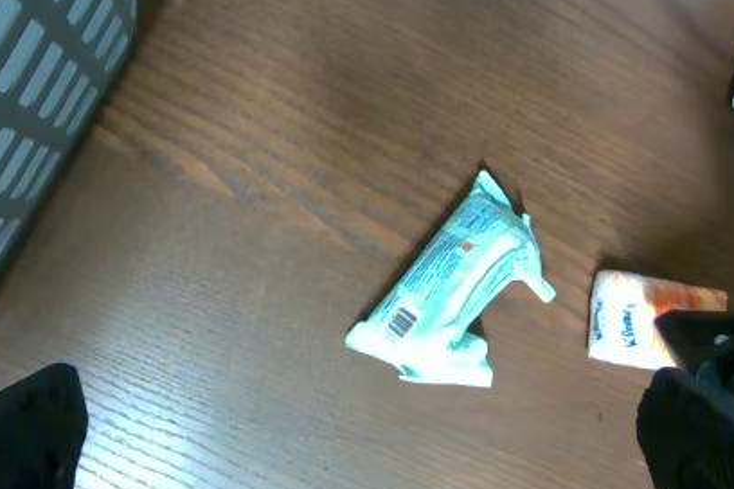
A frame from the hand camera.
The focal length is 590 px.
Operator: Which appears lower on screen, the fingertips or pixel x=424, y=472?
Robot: pixel x=424, y=472
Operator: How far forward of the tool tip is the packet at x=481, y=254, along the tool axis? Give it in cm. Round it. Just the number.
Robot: 20
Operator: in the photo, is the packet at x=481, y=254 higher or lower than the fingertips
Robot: higher
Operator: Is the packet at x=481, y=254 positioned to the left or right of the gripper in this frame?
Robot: right
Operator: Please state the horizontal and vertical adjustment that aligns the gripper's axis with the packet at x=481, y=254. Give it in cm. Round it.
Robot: right 7 / down 10
